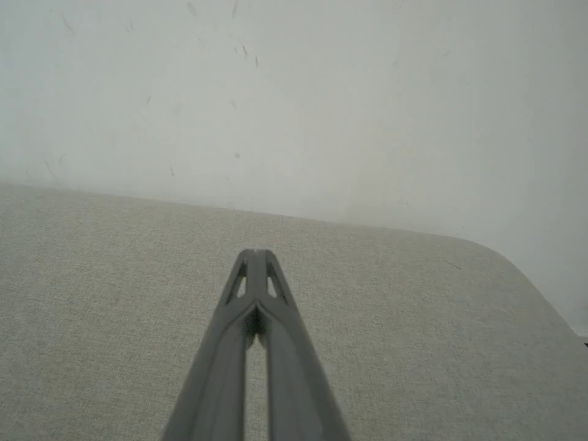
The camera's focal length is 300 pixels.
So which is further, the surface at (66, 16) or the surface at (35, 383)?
surface at (66, 16)
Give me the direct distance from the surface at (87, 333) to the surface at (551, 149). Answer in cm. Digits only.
68.6
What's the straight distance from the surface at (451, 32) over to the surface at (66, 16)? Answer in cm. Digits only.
56.7
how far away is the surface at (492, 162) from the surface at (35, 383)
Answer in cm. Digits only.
65.3
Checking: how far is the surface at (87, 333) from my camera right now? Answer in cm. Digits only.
22.9
